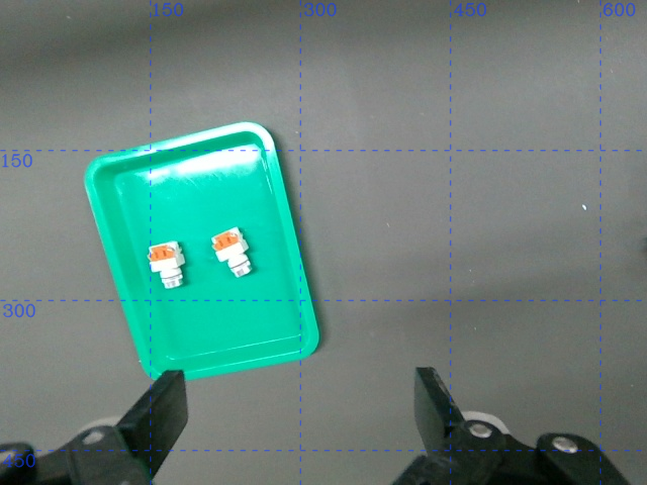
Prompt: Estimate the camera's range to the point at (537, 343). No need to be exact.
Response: 559mm.

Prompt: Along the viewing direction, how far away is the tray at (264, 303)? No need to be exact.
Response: 567mm.

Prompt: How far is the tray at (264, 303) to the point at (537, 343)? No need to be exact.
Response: 397mm.

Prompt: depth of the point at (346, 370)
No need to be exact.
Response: 580mm.

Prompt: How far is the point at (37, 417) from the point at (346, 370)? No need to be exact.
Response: 496mm.

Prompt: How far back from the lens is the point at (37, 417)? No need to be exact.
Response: 616mm.

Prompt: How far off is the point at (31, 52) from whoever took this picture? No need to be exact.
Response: 522mm.

